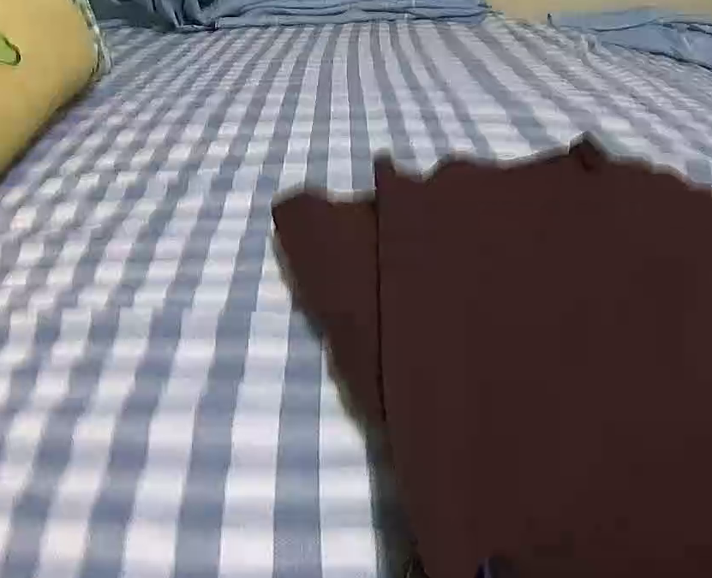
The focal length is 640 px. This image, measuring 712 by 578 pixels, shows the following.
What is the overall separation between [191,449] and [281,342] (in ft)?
0.216

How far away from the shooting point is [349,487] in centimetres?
18.9

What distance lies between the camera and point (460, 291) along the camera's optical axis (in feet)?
0.856

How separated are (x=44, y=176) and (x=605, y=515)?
0.443 metres

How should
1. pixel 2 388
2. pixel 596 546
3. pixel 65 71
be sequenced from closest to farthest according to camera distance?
pixel 596 546 → pixel 2 388 → pixel 65 71

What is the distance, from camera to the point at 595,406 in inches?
8.09

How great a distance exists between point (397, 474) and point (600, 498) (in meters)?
0.061

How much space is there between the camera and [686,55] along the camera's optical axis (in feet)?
3.421

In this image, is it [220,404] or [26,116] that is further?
[26,116]

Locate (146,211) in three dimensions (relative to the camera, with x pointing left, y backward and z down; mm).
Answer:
(127, -372, -51)

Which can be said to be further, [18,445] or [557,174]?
[557,174]

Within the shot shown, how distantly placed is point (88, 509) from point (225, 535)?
1.90 inches

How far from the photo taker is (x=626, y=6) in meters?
1.209

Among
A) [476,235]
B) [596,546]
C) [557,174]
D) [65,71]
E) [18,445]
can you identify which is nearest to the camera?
[596,546]

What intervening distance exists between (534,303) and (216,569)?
166mm

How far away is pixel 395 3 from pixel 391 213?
2.944 feet

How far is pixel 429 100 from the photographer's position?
0.581 metres

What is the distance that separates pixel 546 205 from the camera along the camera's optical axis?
0.344m

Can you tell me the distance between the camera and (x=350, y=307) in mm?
260

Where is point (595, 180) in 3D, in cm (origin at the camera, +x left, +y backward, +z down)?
(-15.0, -38.4, -7.5)

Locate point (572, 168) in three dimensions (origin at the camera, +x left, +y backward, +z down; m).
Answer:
(-0.140, -0.402, -0.085)

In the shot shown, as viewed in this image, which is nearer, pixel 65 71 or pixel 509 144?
pixel 509 144

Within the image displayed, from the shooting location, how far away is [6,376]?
239 mm
